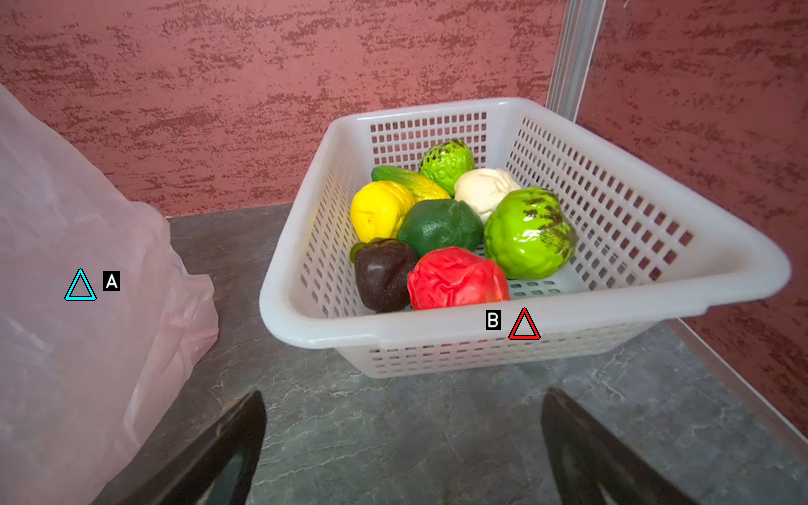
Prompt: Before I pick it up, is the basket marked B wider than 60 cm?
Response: no

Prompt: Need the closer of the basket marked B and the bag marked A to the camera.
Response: the basket

